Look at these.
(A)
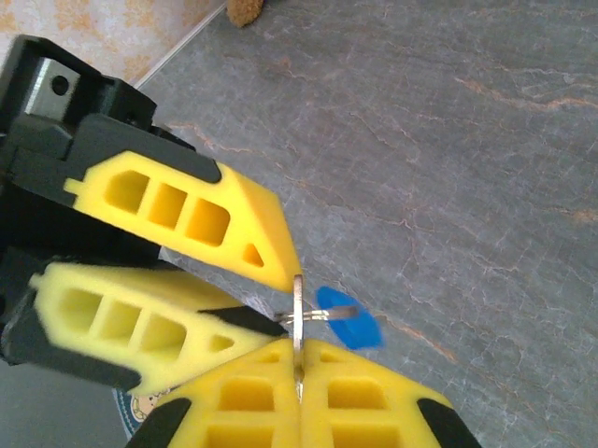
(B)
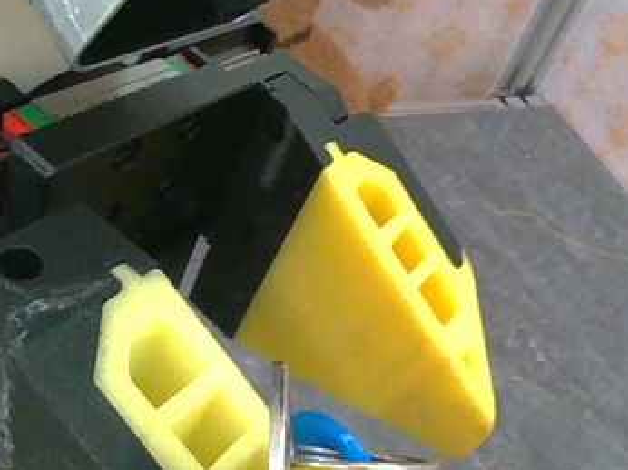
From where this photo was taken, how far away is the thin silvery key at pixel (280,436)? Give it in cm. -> 7.9 centimeters
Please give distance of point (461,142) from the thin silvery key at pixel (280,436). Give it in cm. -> 68.7 centimeters
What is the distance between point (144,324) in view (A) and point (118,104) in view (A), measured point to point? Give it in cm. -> 8.1 centimeters
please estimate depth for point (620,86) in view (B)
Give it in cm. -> 75.9 centimeters
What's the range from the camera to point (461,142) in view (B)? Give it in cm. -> 73.7 centimeters
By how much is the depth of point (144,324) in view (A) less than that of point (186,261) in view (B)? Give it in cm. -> 7.3 centimeters
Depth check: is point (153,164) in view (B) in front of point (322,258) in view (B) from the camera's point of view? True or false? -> true
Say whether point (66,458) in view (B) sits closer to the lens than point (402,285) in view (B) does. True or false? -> true
